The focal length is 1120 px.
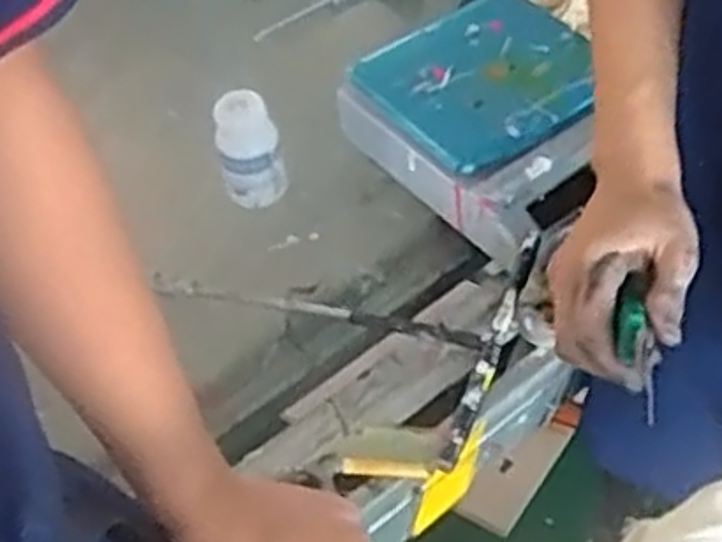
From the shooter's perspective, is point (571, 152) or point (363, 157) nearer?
point (571, 152)

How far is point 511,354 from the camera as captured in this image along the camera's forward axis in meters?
0.769

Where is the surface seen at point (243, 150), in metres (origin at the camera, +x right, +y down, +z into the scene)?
(-0.089, -0.093, 0.869)

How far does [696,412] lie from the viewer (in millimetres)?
737

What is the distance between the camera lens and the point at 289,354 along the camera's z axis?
2.646 feet

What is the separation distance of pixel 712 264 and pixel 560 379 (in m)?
0.140

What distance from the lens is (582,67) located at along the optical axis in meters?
0.876

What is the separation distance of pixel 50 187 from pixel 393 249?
1.418 ft

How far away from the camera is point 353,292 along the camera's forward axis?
2.815 ft

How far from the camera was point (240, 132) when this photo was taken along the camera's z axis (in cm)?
86.1

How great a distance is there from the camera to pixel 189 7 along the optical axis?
109.6cm

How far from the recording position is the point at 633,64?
657mm

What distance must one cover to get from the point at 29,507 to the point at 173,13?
0.766 m

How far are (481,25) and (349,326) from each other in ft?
0.953

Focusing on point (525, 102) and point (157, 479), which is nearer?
point (157, 479)

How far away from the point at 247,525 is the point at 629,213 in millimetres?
272

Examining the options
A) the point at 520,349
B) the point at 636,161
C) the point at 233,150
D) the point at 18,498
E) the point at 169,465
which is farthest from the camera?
the point at 233,150

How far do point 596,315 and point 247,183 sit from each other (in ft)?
1.271

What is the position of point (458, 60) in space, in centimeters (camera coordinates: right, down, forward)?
(8.0, -17.0, 89.9)

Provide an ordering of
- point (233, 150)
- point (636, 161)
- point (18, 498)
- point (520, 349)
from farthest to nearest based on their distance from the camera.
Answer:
point (233, 150) > point (520, 349) > point (636, 161) > point (18, 498)

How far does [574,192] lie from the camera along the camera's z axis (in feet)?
2.654

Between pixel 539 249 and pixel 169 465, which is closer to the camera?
pixel 169 465

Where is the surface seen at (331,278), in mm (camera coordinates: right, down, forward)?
(-21, 6, 866)
